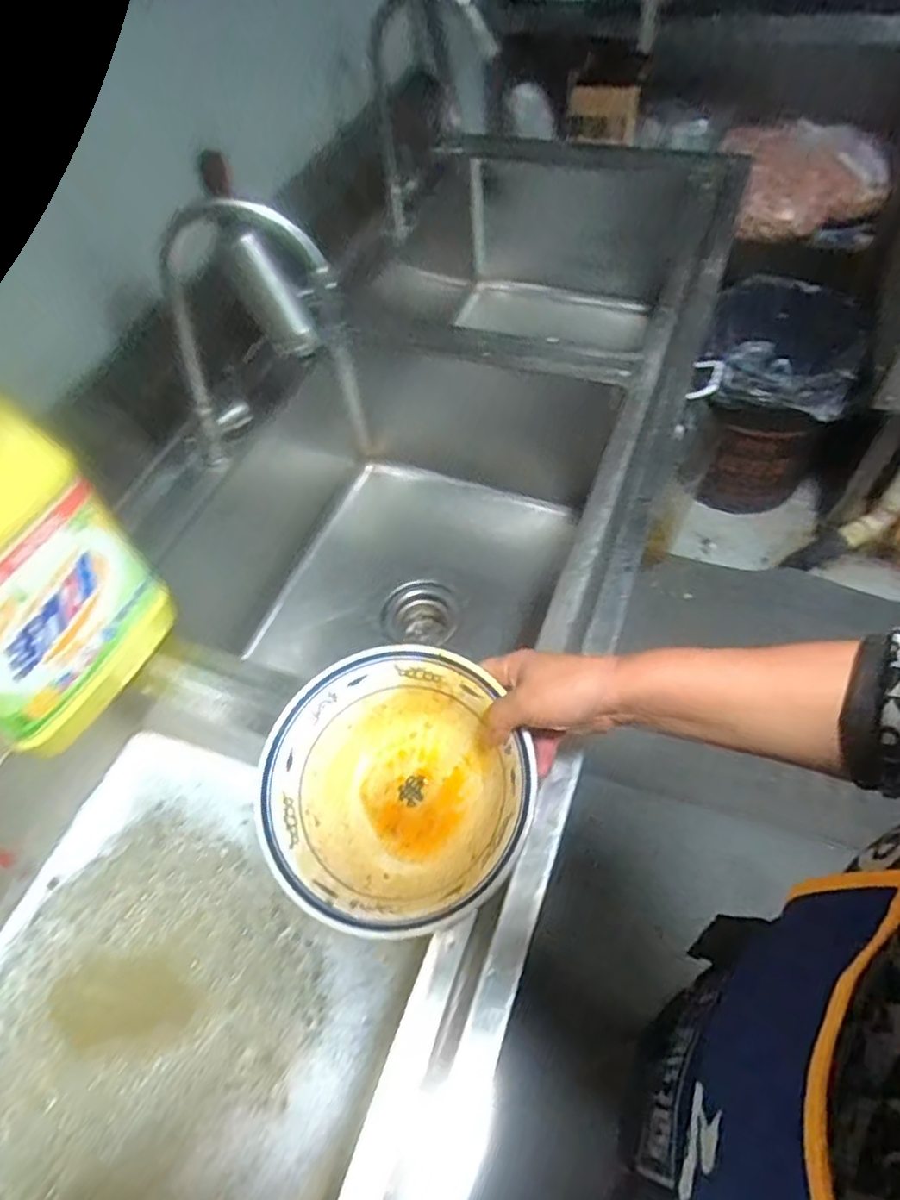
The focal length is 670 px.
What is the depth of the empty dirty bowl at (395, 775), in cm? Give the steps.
Opposite edges: (395, 645), (395, 939)
Actual size ≈ 22.0 cm
Size in the image = 939 − 645 = 294 px
Depth = focal length × actual size / size in the image = 670 × 22.0 / 294 = 50.1 cm
